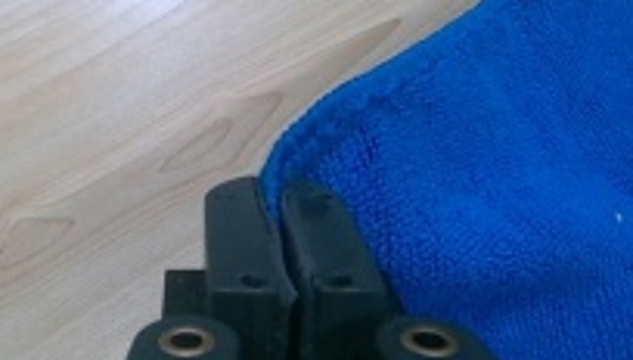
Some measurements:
By my estimate, the cloth at <628, 181> is 22.9 centimetres from the camera.
Checking the point at <159, 339> against the point at <110, 63>, the one with less depth is the point at <159, 339>.
Ranking the point at <103, 336> and the point at <51, 162> by depth, the farther comes out as the point at <51, 162>.
